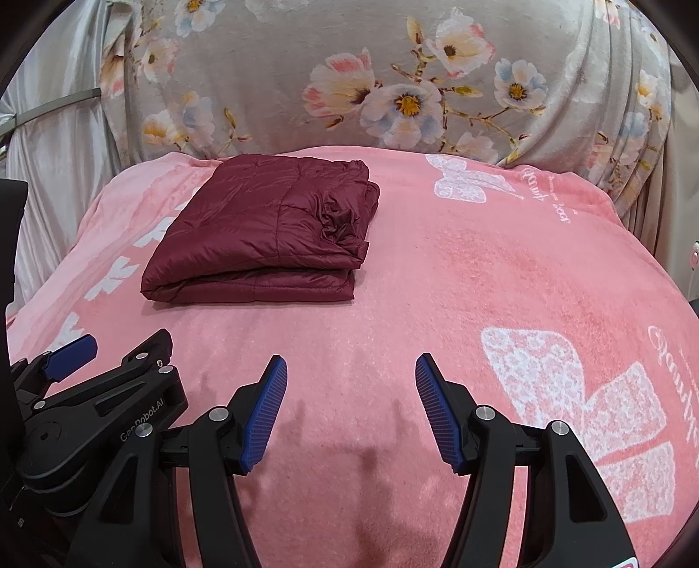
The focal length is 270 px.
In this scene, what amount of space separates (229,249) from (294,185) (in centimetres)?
11.0

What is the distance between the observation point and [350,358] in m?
0.21

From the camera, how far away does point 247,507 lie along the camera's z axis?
11.9 centimetres

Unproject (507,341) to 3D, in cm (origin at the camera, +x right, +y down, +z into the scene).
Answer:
(14.0, 4.3, 21.2)

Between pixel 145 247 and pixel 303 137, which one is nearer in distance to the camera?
pixel 145 247

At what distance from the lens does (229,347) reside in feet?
0.73

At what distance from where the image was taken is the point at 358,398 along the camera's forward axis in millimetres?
184

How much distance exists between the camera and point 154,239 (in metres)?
0.41

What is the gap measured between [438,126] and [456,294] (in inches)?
21.99

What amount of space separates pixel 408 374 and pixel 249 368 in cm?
12.6

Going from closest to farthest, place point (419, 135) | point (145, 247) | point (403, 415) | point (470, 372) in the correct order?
1. point (403, 415)
2. point (470, 372)
3. point (145, 247)
4. point (419, 135)

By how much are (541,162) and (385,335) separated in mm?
727

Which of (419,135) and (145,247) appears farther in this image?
(419,135)

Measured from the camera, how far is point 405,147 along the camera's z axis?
651 millimetres

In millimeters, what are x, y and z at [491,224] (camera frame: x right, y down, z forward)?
(226, -111, 386)

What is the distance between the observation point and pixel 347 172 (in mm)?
332

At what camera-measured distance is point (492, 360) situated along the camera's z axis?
0.20 m
